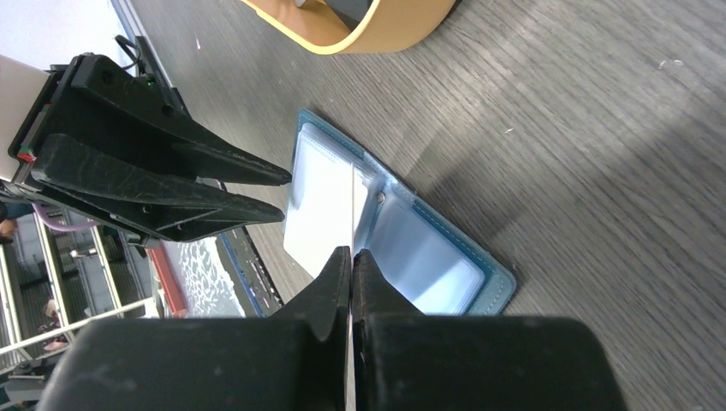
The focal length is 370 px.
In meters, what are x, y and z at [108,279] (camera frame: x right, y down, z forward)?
(-2.375, 0.659, 3.480)

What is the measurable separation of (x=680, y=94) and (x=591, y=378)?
0.101 m

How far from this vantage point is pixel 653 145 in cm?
10.2

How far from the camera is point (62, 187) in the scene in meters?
0.174

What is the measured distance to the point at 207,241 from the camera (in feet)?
1.624

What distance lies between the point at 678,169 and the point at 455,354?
106mm

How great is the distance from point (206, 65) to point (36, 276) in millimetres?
4141

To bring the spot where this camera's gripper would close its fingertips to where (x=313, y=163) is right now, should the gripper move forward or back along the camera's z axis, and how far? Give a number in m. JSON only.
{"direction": "forward", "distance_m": 0.060}

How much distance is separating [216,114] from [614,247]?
1.165 feet

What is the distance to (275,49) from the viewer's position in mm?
249

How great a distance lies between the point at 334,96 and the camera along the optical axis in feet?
0.690

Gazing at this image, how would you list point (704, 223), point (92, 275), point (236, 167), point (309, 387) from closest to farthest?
point (309, 387) < point (704, 223) < point (236, 167) < point (92, 275)

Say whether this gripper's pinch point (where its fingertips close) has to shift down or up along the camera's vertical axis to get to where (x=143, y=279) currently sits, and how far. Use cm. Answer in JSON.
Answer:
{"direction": "down", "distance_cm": 65.7}

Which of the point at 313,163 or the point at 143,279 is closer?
the point at 313,163

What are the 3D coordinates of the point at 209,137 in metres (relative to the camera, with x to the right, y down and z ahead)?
(-0.089, -0.043, 0.220)

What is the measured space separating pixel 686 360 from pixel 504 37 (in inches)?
4.54

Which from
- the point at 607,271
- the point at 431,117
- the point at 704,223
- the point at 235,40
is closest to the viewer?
the point at 704,223

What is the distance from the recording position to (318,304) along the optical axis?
0.087 m

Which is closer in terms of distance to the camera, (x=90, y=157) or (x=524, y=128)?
(x=524, y=128)

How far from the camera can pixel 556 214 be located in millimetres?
128

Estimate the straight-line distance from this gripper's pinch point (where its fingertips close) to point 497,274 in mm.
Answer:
59

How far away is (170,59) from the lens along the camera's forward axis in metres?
0.448

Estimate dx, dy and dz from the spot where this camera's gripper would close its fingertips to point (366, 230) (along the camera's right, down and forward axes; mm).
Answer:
(7, -7, 49)

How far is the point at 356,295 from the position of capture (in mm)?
94

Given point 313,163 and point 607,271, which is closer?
point 607,271

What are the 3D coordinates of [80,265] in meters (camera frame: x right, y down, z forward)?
(-2.640, 0.529, 3.482)

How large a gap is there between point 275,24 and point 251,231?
246mm
